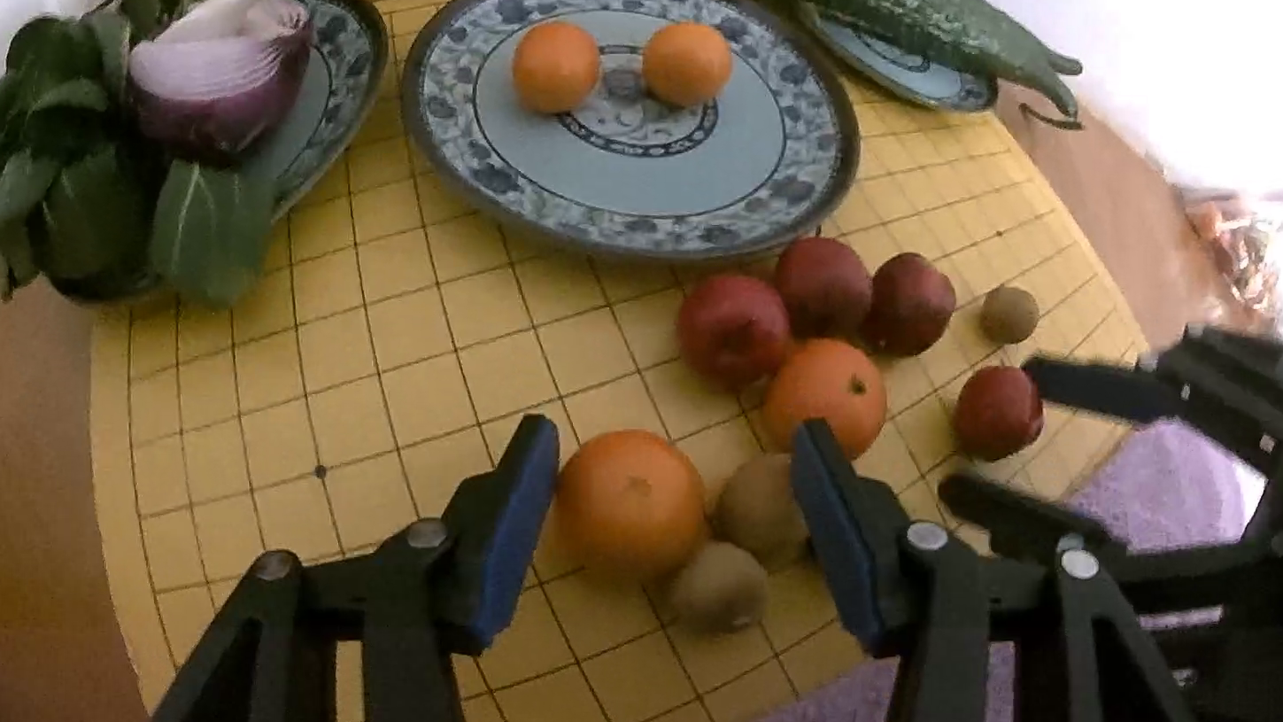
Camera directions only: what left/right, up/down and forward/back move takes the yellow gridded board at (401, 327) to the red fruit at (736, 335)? 9.4 cm right, 0.1 cm down, 0.5 cm back
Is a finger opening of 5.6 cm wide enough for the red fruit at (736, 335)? yes
